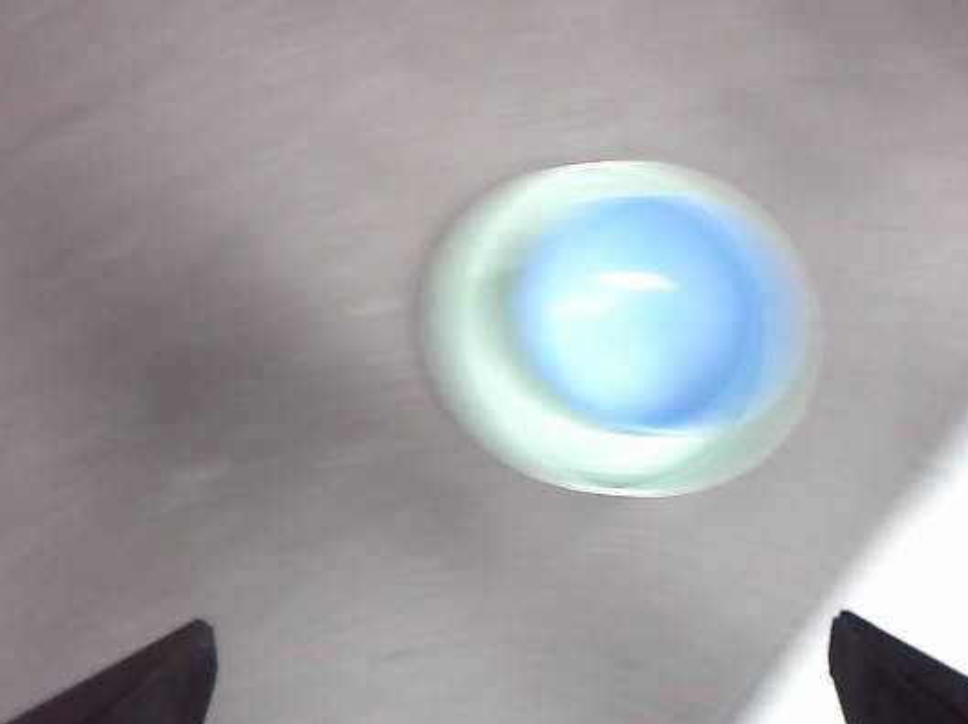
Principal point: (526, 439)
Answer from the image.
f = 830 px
Question: Using camera axes x right, y down, z forward, what displacement in centimetres would take the gripper's fingertips to the pale strip?
Answer: 21.5, 7.2, 34.1

